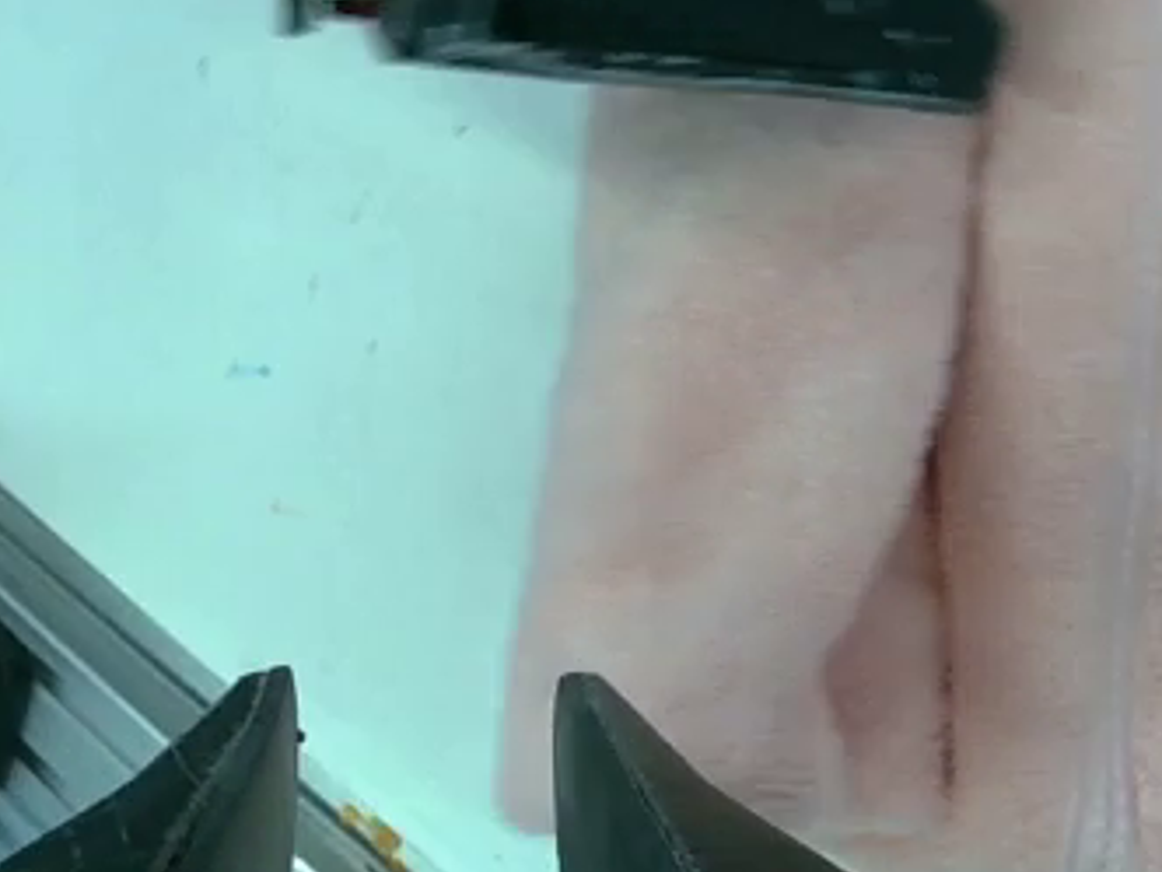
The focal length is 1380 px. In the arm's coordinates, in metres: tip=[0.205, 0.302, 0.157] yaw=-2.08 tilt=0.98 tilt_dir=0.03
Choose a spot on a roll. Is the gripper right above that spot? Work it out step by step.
Roll: at (729, 485)
Going straight down, the gripper lands at: (697, 632)
Gap right in the image ≈ 0.002 m
Gap up in the image ≈ 0.022 m
Image right, in the arm's axes = (cos(yaw), sin(yaw)) = (cos(-2.08), sin(-2.08)) = (-0.487, -0.873)
Image up, in the arm's axes = (-sin(yaw), cos(yaw)) = (0.873, -0.487)
Move = gap right · image right + gap up · image up = 0.002 · (-0.487, -0.873) + 0.022 · (0.873, -0.487) = (0.018, -0.012) m
Target = tip + move = (0.205, 0.302) + (0.018, -0.012) = (0.223, 0.290) m
Length of the move = √(0.018² + (-0.012)²) = 0.022 m
Lined up (within 0.02 m)? 0.022 ≥ 0.02, so no
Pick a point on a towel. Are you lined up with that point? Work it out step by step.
Towel: at (1111, 376)
Going straight down, the gripper lands at: (697, 632)
Gap right in the image ≈ 0.043 m
Gap up in the image ≈ 0.038 m
Image right, in the arm's axes = (cos(yaw), sin(yaw)) = (cos(-2.08), sin(-2.08)) = (-0.487, -0.873)
Image up, in the arm's axes = (-sin(yaw), cos(yaw)) = (0.873, -0.487)
Move = gap right · image right + gap up · image up = 0.043 · (-0.487, -0.873) + 0.038 · (0.873, -0.487) = (0.012, -0.056) m
Target = tip + move = (0.205, 0.302) + (0.012, -0.056) = (0.217, 0.246) m
Length of the move = √(0.012² + (-0.056)²) = 0.057 m
Lined up (within 0.02 m)? 0.057 ≥ 0.02, so no
